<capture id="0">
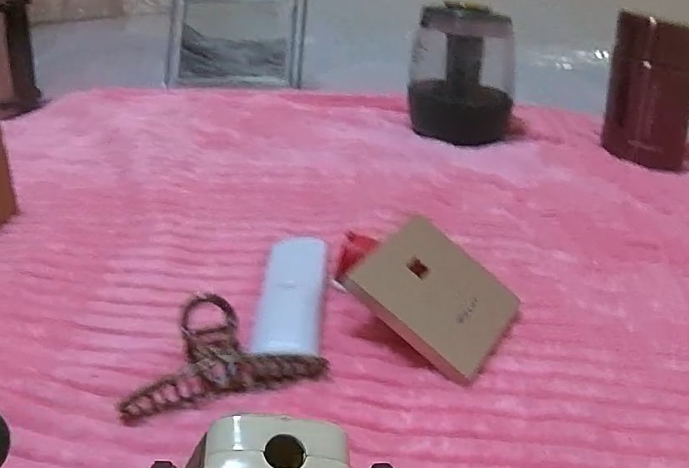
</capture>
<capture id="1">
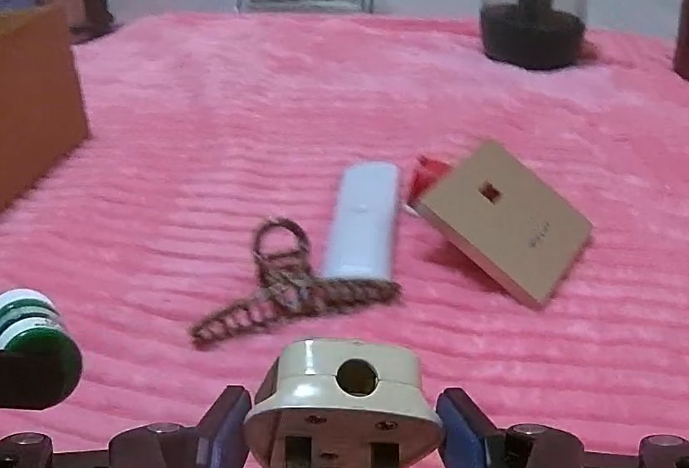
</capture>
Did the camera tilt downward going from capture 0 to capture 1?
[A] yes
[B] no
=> [A] yes
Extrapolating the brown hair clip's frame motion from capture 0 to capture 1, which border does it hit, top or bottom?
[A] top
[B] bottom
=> [A] top
